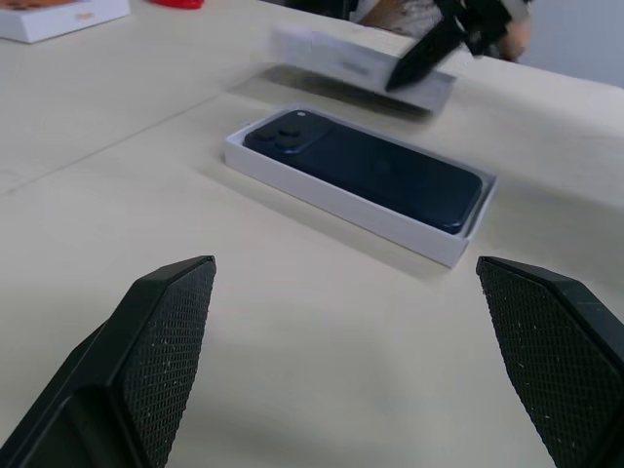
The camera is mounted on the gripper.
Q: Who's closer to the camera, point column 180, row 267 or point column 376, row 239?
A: point column 180, row 267
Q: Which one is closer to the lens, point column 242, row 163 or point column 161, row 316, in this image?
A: point column 161, row 316
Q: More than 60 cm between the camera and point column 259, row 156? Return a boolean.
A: false
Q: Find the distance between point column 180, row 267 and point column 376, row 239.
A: about 16.7 cm
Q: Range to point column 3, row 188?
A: about 23.6 cm
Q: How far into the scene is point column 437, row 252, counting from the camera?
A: about 22.4 cm
